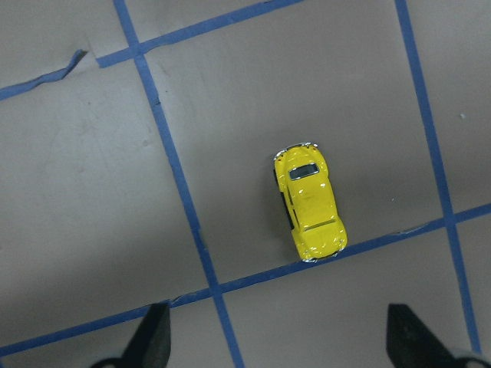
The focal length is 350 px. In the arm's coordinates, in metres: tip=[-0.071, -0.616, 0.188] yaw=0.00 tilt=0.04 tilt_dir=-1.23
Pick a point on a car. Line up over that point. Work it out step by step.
Car: pixel (301, 170)
Where the gripper would land: (257, 215)
Gap right in the image ≈ 0.038 m
Gap up in the image ≈ 0.047 m
Image right, in the arm's axes = (cos(yaw), sin(yaw)) = (cos(0.00), sin(0.00)) = (1.000, 0.000)
Image up, in the arm's axes = (-sin(yaw), cos(yaw)) = (0.000, 1.000)
Move = gap right * image right + gap up * image up = 0.038 * (1.000, 0.000) + 0.047 * (0.000, 1.000) = (0.038, 0.047) m
Target = tip + move = (-0.071, -0.616) + (0.038, 0.047) = (-0.033, -0.569) m
Distance to move = sqrt(0.038^2 + 0.047^2) = 0.060 m
Lined up before moving (within 0.02 m)? 0.060 >= 0.02, so no
